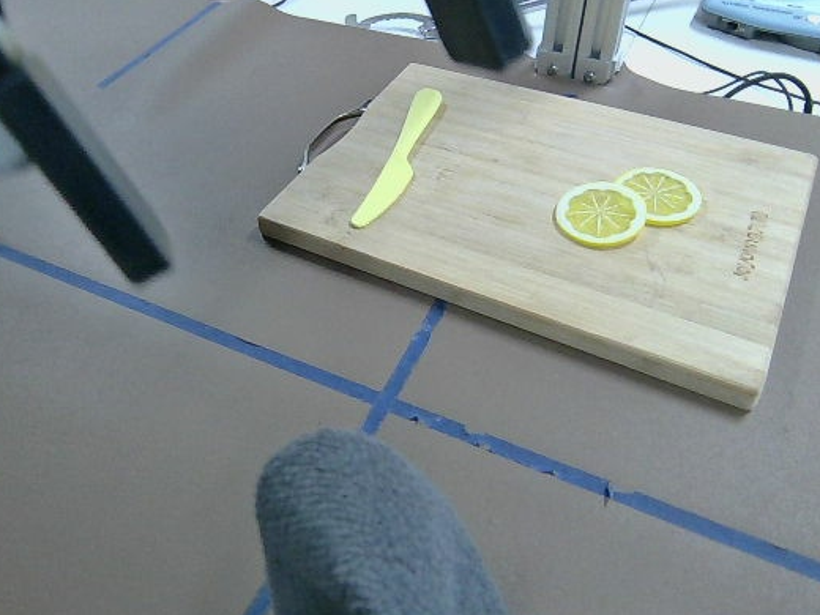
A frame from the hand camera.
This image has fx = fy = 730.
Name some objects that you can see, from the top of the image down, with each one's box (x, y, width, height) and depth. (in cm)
- wooden cutting board: [259, 65, 558, 343]; 42.8 cm
- yellow knife: [350, 88, 93, 141]; 53.0 cm
- lemon slice: [617, 169, 85, 57]; 49.4 cm
- lemon slice: [555, 181, 92, 68]; 48.2 cm

